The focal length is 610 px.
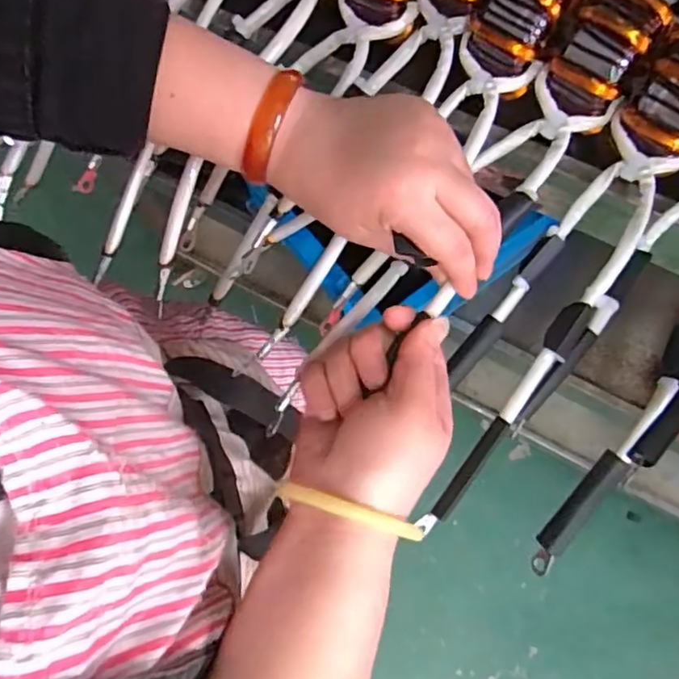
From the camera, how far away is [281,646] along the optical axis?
9.85 inches

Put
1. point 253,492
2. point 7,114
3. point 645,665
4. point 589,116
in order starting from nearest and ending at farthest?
point 7,114, point 589,116, point 253,492, point 645,665

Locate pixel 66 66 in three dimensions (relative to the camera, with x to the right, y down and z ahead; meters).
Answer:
(-0.126, -0.126, 0.279)

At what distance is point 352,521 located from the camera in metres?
0.261

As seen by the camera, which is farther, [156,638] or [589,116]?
[589,116]

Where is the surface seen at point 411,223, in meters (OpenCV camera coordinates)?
(0.034, -0.055, 0.283)

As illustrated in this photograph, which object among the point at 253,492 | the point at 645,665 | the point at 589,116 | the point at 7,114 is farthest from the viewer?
the point at 645,665

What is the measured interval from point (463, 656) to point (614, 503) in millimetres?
415

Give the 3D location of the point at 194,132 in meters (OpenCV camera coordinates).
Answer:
(-0.073, -0.104, 0.303)

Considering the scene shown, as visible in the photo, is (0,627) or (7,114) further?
(7,114)

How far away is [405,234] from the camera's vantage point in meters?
0.289

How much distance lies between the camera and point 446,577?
3.877 ft

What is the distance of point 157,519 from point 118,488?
0.098 feet

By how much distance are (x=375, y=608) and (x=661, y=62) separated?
12.12 inches

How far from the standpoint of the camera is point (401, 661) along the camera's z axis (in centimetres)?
115.8

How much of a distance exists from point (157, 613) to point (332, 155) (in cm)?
20.4

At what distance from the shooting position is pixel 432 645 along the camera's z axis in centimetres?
115.9

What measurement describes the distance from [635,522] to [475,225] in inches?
43.03

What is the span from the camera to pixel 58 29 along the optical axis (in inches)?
10.68

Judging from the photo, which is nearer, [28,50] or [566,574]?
[28,50]

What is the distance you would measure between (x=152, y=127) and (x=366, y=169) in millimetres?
112

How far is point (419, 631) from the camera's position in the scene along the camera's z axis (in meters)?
1.169

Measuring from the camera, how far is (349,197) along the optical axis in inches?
11.16
